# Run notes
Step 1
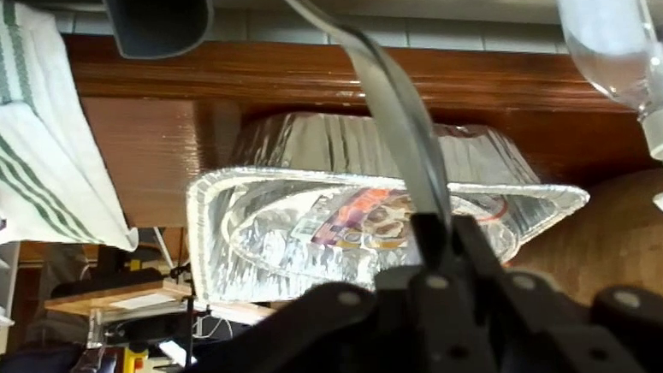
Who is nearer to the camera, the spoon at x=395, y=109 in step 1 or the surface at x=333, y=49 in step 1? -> the spoon at x=395, y=109 in step 1
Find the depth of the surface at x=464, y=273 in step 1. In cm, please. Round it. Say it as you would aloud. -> fourteen centimetres
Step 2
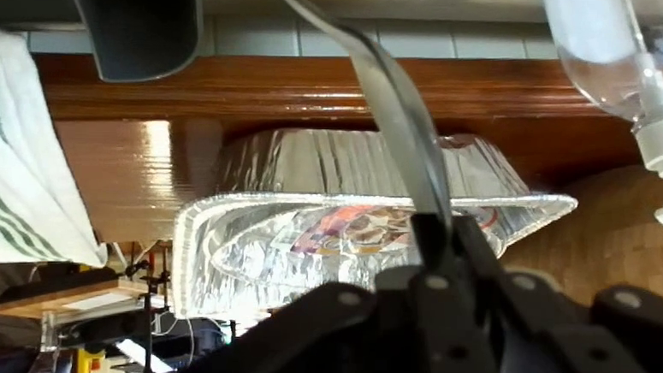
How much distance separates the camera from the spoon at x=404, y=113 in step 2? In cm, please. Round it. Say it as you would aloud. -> seventeen centimetres
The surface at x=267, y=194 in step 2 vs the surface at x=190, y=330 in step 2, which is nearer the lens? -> the surface at x=267, y=194 in step 2
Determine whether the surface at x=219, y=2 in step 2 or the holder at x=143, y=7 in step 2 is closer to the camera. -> the holder at x=143, y=7 in step 2
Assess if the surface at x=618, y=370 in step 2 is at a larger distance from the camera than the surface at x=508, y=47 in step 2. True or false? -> false
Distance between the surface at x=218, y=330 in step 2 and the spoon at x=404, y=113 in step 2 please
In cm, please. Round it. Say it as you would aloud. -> two hundred thirty-five centimetres
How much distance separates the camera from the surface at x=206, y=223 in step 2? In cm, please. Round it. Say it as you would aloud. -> thirty-nine centimetres
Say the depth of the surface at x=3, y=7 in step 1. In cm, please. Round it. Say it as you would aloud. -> thirty-four centimetres
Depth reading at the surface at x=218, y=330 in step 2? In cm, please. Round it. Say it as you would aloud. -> two hundred forty centimetres
